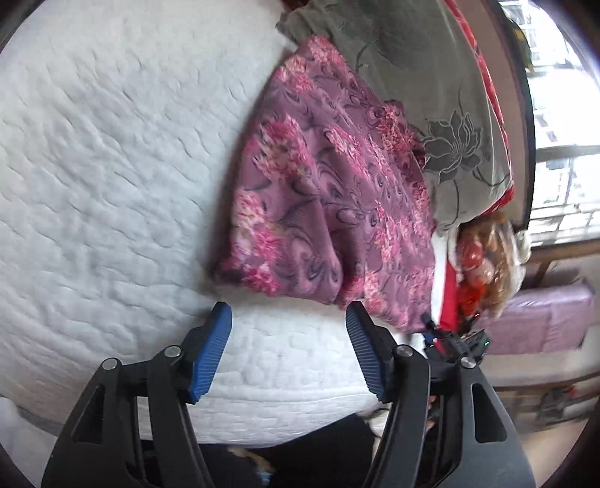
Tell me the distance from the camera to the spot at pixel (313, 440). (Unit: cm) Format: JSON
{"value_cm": 17.5}
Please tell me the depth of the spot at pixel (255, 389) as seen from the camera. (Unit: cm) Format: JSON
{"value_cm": 14.1}
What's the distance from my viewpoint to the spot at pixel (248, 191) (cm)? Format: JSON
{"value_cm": 12.7}
